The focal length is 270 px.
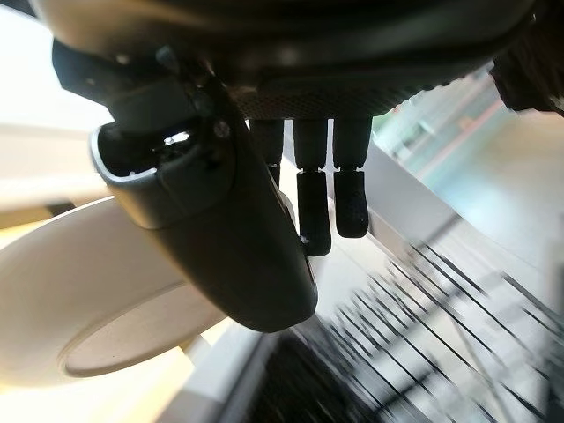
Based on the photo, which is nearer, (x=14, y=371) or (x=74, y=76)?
(x=74, y=76)

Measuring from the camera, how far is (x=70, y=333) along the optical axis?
0.462ft

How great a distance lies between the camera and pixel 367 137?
12.2cm

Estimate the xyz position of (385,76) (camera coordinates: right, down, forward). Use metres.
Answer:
(0.021, -0.028, 0.053)

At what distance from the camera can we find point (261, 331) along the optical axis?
86mm

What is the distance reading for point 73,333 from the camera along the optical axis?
0.141 meters

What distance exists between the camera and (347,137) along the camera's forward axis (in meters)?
0.121

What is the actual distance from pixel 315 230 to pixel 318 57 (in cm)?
9.2

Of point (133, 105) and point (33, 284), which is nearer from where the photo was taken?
point (133, 105)

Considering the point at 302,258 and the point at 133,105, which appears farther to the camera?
the point at 302,258

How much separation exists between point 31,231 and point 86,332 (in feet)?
0.211

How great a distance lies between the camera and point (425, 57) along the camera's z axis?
0.160 feet

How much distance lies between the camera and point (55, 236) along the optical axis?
106 millimetres

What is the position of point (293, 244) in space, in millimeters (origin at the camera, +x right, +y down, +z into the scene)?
(3, 7, 72)

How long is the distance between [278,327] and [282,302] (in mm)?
13

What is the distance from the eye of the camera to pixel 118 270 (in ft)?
0.415

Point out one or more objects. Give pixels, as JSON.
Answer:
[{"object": "plate", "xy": [97, 300]}]

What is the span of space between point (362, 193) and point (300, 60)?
0.317 ft
